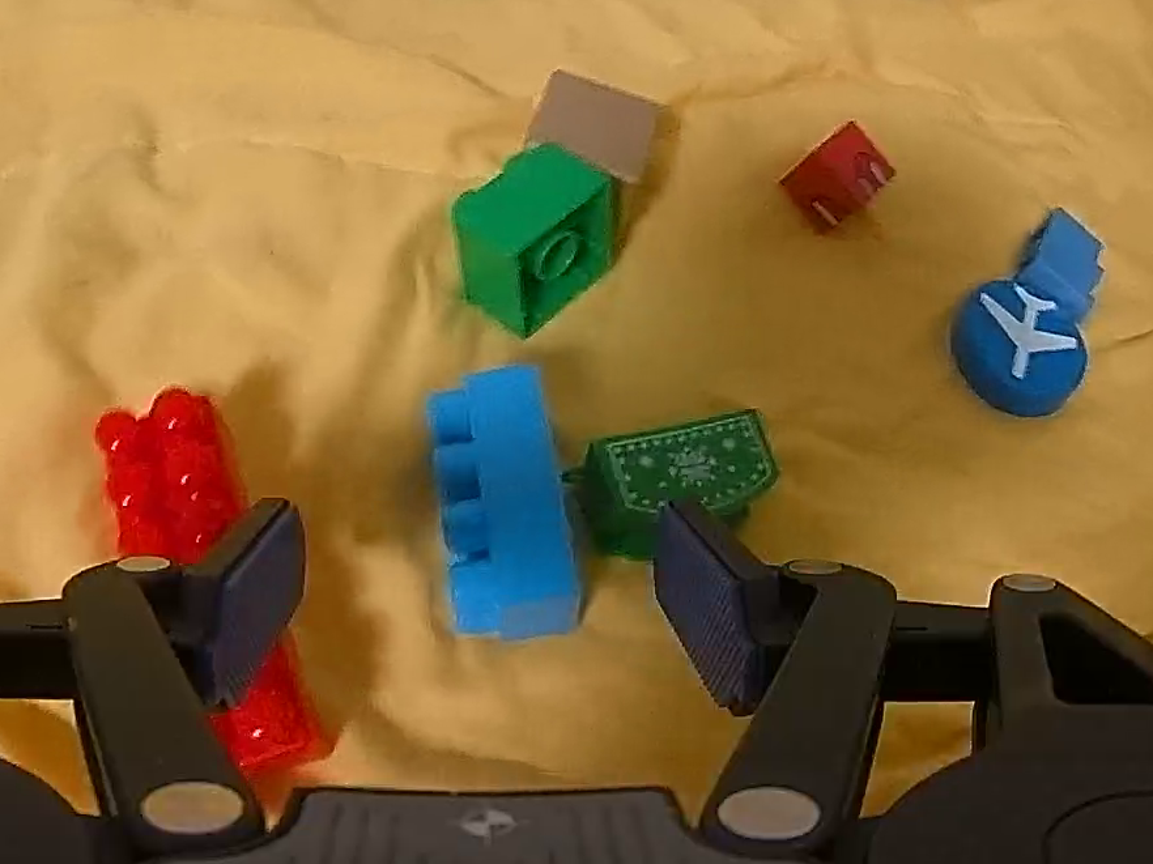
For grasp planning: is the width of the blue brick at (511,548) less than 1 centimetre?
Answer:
No
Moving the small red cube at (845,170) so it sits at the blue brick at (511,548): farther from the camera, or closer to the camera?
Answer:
Closer
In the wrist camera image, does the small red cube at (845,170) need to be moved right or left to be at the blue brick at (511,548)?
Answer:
Left
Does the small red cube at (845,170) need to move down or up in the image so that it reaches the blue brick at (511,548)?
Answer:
Down
